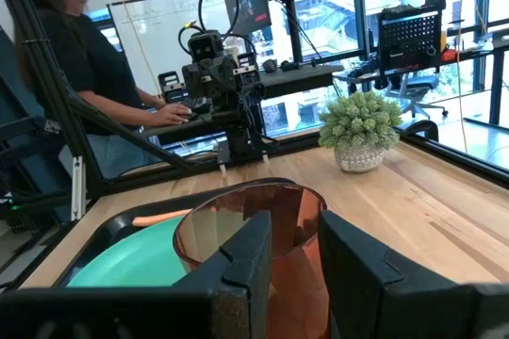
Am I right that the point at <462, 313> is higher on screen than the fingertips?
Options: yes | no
no
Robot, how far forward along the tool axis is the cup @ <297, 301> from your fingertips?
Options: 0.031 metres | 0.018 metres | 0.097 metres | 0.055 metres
0.018 metres
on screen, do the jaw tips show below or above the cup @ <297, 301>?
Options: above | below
above
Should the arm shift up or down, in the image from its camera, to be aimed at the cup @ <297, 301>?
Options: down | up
down
